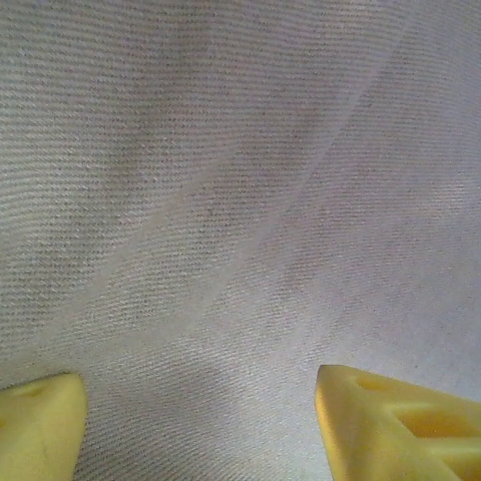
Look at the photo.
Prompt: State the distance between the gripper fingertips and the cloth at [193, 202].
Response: Roughly 44 millimeters.

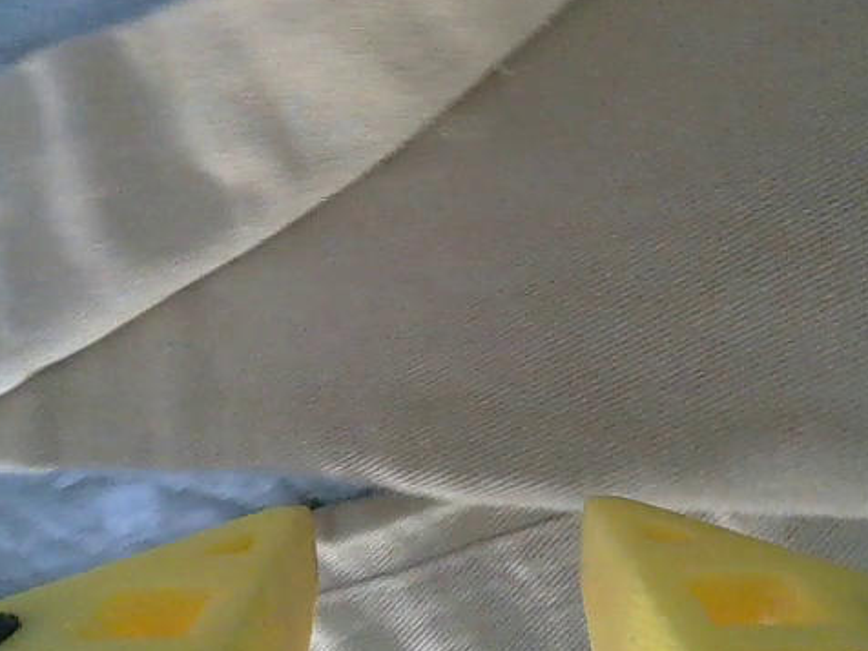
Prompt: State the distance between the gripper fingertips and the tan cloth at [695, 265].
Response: Roughly 82 millimeters.

